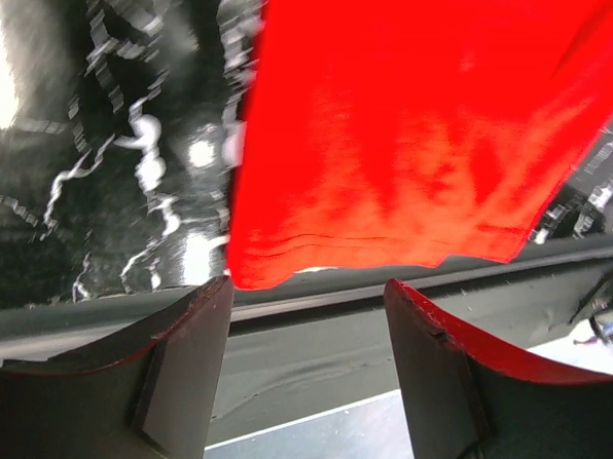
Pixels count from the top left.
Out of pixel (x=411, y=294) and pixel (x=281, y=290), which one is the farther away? Pixel (x=281, y=290)
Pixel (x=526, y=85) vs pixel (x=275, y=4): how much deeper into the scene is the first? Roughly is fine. 5 cm
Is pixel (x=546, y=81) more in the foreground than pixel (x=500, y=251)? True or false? True
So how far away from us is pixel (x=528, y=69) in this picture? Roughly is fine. 18 cm
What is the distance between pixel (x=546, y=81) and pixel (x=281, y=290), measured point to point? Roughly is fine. 17 cm
